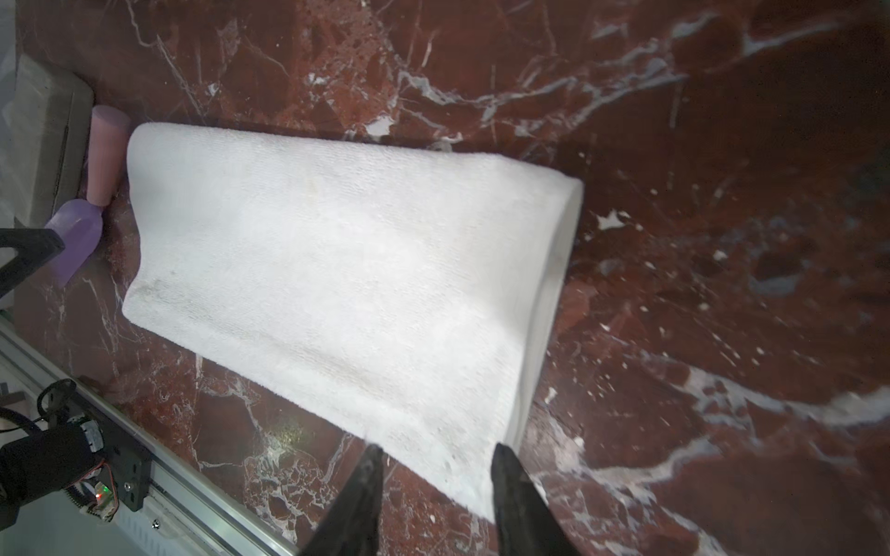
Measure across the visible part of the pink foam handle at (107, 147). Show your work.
Real span ≈ 10.2 cm
Opposite edges: (101, 207), (112, 108)
Apparent span = √((112 - 101)² + (207 - 108)²) = 100 px
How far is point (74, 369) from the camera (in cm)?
39.7
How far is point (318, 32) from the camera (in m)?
0.229
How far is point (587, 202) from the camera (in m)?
0.174
